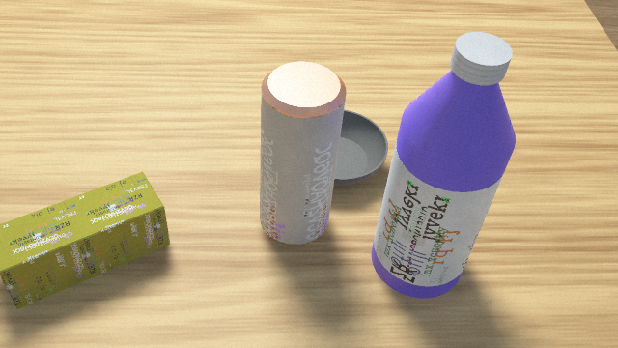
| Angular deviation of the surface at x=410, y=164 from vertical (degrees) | 0 |
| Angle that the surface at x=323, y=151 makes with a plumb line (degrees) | 0 |
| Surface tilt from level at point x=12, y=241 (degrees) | 0 |
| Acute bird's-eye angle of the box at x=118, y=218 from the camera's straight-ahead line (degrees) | 54 |
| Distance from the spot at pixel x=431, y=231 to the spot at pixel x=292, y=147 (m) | 0.101 |
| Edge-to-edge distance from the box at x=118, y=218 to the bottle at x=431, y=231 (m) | 0.149 |
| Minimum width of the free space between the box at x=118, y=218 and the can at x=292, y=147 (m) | 0.068 |
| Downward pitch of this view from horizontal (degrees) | 46 |
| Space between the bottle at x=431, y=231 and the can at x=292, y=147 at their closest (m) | 0.037 |
